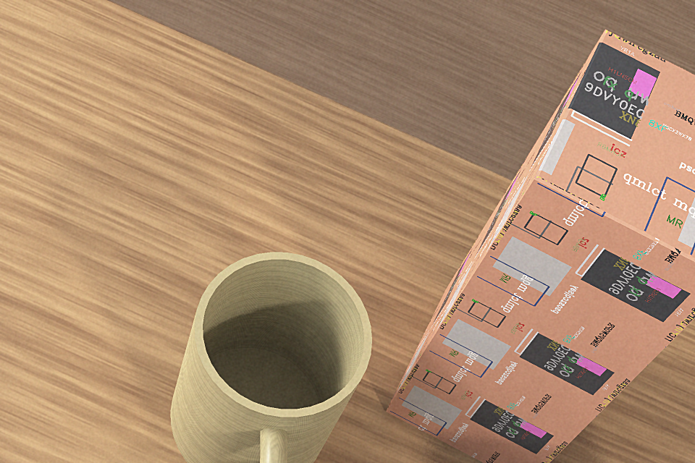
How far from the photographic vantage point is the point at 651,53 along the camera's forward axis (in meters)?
0.47

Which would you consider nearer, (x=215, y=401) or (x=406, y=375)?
(x=215, y=401)

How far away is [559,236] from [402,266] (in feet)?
0.64

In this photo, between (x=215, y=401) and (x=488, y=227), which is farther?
(x=488, y=227)

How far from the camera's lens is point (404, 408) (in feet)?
1.98

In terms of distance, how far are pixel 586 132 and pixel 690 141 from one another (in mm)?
35

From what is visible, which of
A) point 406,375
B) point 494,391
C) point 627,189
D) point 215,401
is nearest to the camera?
point 627,189

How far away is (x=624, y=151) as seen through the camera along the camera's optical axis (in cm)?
45.2

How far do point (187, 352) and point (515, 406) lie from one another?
129 mm

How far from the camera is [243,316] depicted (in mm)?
580

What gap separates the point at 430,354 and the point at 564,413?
55 millimetres

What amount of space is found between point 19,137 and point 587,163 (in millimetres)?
294

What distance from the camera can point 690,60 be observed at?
166.8 centimetres

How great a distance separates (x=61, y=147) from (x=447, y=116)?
0.95m

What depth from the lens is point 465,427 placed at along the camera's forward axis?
594 mm

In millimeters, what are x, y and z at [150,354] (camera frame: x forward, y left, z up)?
(605, 82, -52)

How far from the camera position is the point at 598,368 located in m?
0.51

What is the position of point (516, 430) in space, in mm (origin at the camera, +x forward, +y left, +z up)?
(576, -67, -80)

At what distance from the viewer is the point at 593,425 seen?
2.074 feet

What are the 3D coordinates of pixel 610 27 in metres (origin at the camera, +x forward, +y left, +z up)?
(1.666, -0.303, 0.235)

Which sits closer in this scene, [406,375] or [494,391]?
[494,391]

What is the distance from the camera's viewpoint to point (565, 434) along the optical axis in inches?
22.08

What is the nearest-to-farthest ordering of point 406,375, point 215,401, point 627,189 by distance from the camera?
point 627,189, point 215,401, point 406,375
